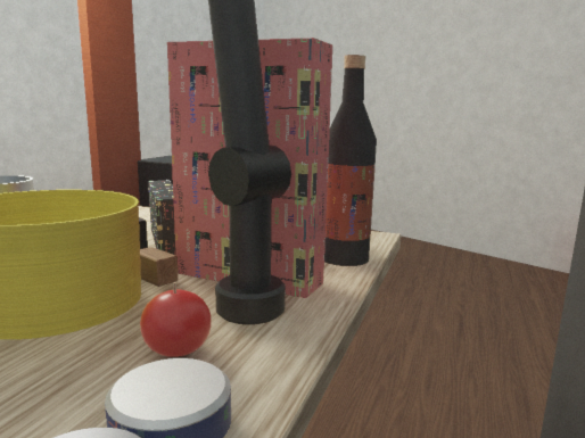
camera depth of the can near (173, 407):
313 mm
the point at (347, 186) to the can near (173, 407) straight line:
440 mm
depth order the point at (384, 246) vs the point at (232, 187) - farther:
The point at (384, 246)
